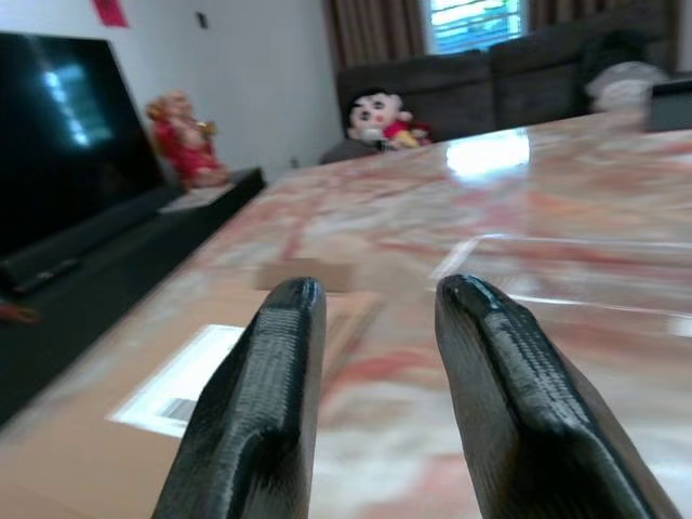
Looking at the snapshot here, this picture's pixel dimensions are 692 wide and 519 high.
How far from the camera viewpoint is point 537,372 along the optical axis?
2.42 inches

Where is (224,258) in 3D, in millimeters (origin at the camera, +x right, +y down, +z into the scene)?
(-138, 0, 478)

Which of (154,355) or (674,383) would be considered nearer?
(674,383)

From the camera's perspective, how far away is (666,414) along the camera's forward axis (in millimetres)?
197

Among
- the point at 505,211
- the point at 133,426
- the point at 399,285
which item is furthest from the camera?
the point at 505,211

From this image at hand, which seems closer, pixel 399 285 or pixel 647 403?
pixel 647 403

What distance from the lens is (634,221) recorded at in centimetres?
38.2

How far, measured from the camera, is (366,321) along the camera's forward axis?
1.028ft

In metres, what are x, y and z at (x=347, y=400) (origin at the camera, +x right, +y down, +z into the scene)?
(-0.001, 0.081, 0.246)

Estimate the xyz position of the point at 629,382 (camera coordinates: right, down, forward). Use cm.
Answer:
(14.3, 6.3, 21.7)

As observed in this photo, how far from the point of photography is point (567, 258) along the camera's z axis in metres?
0.338

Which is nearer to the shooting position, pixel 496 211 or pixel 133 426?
pixel 133 426

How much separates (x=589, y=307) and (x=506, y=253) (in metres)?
0.096

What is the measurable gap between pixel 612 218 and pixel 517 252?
0.365ft

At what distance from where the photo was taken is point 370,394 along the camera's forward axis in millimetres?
248

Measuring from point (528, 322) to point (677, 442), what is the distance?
17.1 centimetres

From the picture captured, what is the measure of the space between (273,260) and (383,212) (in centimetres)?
15.3

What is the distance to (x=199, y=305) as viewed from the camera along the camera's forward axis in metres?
0.368

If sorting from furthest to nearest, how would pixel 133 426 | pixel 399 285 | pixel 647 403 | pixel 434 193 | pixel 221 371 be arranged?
pixel 434 193
pixel 399 285
pixel 133 426
pixel 647 403
pixel 221 371

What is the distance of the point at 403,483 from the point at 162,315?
0.852ft

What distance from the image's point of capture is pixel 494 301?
0.078 meters

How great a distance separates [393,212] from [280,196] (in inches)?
9.93

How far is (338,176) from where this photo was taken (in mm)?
755
